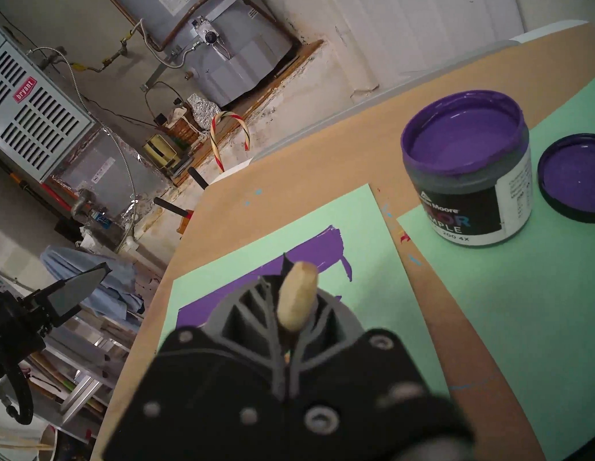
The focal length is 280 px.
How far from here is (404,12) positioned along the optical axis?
3.333 feet

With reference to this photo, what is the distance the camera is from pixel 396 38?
116.2 cm

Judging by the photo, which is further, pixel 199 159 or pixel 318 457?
pixel 199 159

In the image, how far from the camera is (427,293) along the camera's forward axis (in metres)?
0.185

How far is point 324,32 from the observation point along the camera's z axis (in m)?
1.388

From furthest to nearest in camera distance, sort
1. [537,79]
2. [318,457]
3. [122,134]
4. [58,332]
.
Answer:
[122,134]
[58,332]
[537,79]
[318,457]

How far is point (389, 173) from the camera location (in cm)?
27.0

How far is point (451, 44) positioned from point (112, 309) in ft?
5.603

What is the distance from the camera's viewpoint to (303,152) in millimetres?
387

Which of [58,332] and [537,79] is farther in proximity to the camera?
[58,332]

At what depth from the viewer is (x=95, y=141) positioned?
1155 millimetres

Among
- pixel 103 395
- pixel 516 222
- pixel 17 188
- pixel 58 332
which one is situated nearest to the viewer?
pixel 516 222

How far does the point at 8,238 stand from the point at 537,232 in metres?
1.607

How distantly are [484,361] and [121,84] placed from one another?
2.122 metres

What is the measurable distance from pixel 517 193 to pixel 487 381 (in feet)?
0.335

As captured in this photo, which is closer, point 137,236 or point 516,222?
point 516,222

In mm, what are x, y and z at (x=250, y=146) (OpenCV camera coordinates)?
(-241, -433, 1398)

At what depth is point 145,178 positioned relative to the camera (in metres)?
1.349

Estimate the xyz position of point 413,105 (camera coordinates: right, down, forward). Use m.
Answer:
(0.137, -0.144, 0.311)

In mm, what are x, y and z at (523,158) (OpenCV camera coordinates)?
(118, -35, 131)

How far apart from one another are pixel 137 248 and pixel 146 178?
0.375m

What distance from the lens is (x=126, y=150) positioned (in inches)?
49.31

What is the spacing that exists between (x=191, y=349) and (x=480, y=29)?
4.272ft
